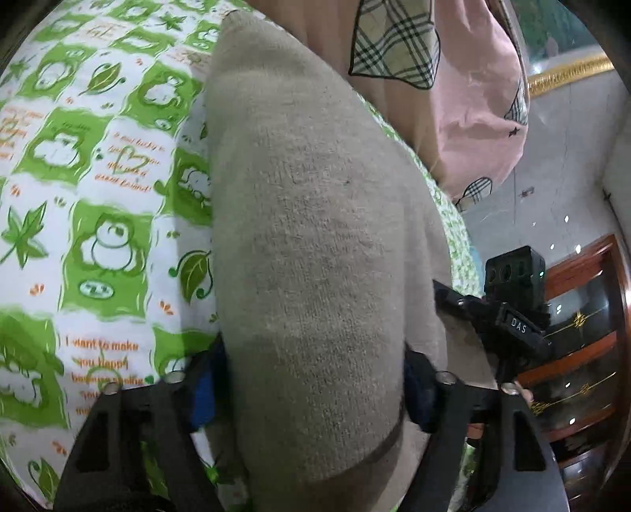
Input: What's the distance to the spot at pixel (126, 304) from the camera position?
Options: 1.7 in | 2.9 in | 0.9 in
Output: 2.9 in
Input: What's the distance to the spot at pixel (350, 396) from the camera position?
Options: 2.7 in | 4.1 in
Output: 2.7 in
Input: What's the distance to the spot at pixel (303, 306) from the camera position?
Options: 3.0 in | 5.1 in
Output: 3.0 in
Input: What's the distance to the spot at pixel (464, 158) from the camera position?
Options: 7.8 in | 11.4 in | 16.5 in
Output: 16.5 in
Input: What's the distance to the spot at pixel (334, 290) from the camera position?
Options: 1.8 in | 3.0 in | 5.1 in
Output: 3.0 in
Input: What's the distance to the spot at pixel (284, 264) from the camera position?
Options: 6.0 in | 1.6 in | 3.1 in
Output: 3.1 in
